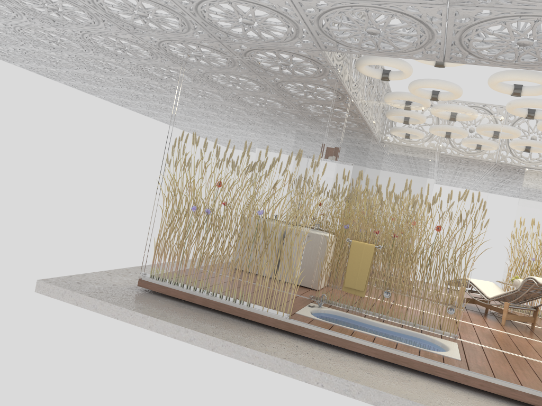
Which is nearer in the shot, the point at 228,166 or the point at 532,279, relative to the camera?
the point at 228,166

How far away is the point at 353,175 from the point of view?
5866 mm

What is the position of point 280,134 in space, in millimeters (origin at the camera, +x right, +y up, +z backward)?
(96, 718, -4880)

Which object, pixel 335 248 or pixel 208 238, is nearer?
pixel 208 238

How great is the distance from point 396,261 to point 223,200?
2232mm

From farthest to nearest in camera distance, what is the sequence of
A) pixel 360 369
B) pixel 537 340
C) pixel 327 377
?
1. pixel 537 340
2. pixel 360 369
3. pixel 327 377

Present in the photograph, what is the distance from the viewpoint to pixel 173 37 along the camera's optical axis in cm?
551

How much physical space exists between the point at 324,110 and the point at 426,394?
2770 millimetres

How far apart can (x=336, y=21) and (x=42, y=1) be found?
3.36 metres

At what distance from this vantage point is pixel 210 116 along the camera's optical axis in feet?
16.9

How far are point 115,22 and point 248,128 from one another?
2.05 meters

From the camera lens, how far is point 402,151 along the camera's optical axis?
569 cm

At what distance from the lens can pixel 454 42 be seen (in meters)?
4.00

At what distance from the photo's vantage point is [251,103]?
5.00 meters

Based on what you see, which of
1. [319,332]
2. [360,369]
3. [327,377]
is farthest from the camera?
[319,332]

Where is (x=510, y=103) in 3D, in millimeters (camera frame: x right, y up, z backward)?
(3229, 1345, -6328)

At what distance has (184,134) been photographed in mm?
5245

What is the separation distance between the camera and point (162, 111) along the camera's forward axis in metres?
12.4

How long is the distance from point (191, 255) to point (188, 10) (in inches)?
98.8

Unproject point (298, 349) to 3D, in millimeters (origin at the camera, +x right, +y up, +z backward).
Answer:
(257, -1378, -4420)

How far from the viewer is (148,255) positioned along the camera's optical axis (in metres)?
5.32

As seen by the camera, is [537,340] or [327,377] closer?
[327,377]

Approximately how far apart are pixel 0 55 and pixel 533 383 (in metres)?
9.92
